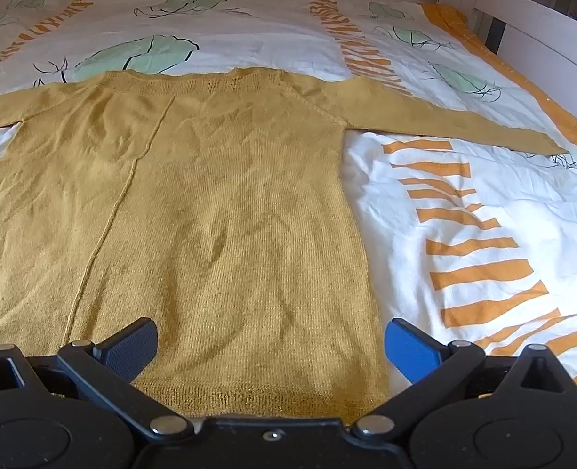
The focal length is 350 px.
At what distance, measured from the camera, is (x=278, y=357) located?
0.19 m

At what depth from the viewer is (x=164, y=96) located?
0.40 metres

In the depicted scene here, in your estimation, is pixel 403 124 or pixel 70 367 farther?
pixel 403 124

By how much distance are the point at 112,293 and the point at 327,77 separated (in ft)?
1.46

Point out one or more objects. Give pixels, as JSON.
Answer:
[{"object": "white side rail", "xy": [575, 41]}]

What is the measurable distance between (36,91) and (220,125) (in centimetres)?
35.3

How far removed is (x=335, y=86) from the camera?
470mm

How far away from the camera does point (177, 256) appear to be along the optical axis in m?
0.23

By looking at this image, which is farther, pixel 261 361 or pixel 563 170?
pixel 563 170

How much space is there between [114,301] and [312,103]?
33.7 centimetres

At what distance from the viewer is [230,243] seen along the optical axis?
243mm

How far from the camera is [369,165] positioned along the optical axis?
343 mm

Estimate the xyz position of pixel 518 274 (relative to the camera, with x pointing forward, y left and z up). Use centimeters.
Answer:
(24.6, -19.3, -3.2)

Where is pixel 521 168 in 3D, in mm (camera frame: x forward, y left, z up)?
(349, -280, 80)

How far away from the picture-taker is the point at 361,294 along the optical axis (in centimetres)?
22.5

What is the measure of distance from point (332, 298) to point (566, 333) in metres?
0.16

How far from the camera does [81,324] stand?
0.594 ft

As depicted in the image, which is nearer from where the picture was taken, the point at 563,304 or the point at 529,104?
the point at 563,304
